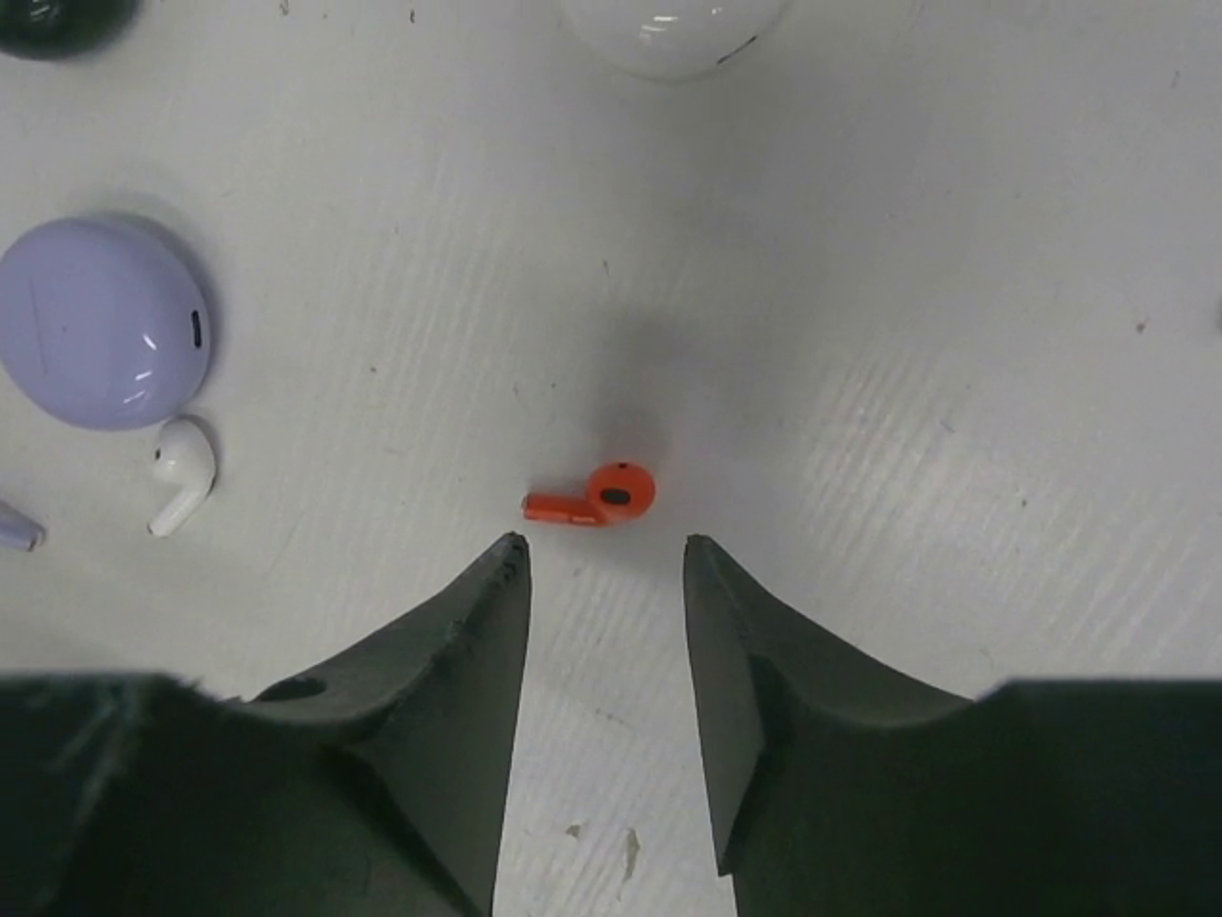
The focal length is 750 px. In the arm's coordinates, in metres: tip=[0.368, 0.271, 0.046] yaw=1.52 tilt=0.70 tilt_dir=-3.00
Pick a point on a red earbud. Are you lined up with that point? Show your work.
Red earbud: at (596, 497)
Going straight down, the gripper lands at: (620, 525)
Gap right in the image ≈ -0.005 m
Gap up in the image ≈ 0.007 m
Image right, in the arm's axes = (cos(yaw), sin(yaw)) = (cos(1.52), sin(1.52)) = (0.051, 0.999)
Image up, in the arm's axes = (-sin(yaw), cos(yaw)) = (-0.999, 0.051)
Move = gap right × image right + gap up × image up = -0.005 × (0.051, 0.999) + 0.007 × (-0.999, 0.051) = (-0.007, -0.005) m
Target = tip + move = (0.368, 0.271) + (-0.007, -0.005) = (0.361, 0.266) m
Distance to move = √((-0.007)² + (-0.005)²) = 0.009 m
Lined up (within 0.02 m)? 0.009 < 0.02, so yes
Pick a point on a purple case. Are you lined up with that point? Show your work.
Purple case: at (105, 318)
Going straight down, the gripper lands at: (620, 525)
Gap right in the image ≈ -0.115 m
Gap up in the image ≈ 0.046 m
Image right, in the arm's axes = (cos(yaw), sin(yaw)) = (cos(1.52), sin(1.52)) = (0.051, 0.999)
Image up, in the arm's axes = (-sin(yaw), cos(yaw)) = (-0.999, 0.051)
Move = gap right × image right + gap up × image up = -0.115 × (0.051, 0.999) + 0.046 × (-0.999, 0.051) = (-0.052, -0.113) m
Target = tip + move = (0.368, 0.271) + (-0.052, -0.113) = (0.316, 0.158) m
Distance to move = √((-0.052)² + (-0.113)²) = 0.124 m
Lined up (within 0.02 m)? 0.124 ≥ 0.02, so no
